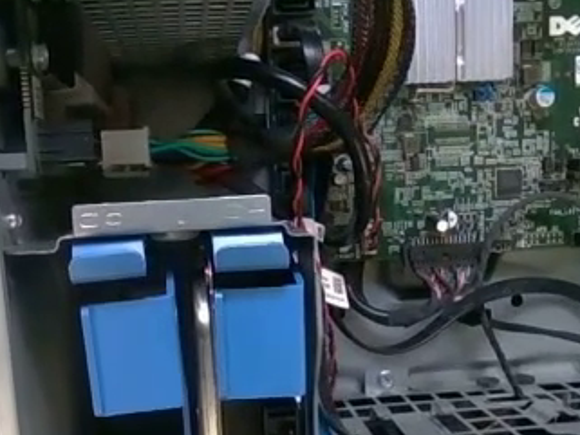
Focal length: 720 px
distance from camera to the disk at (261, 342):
16.3 cm
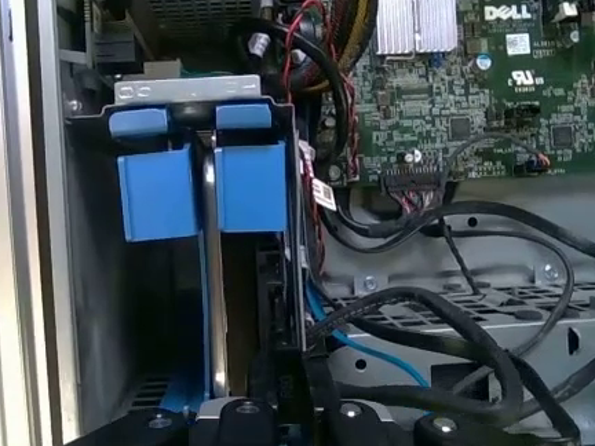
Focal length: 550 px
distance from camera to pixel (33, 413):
29.9 cm
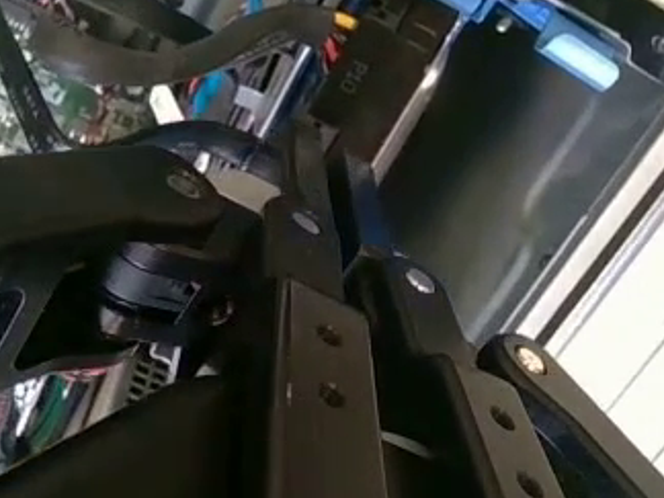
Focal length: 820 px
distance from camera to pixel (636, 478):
10.5 cm
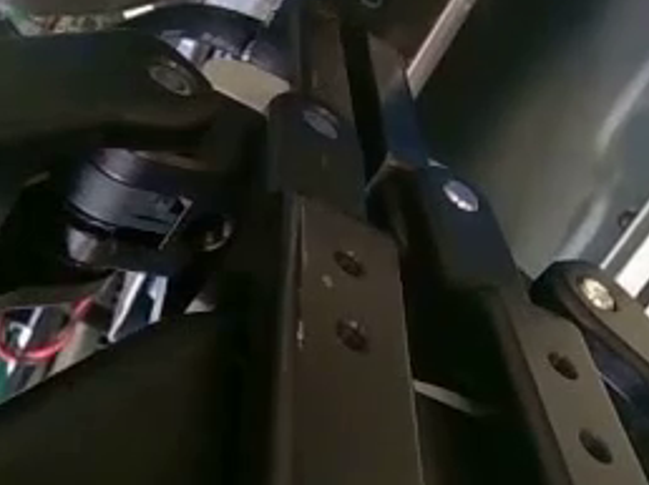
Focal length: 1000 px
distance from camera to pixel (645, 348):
11.6 cm
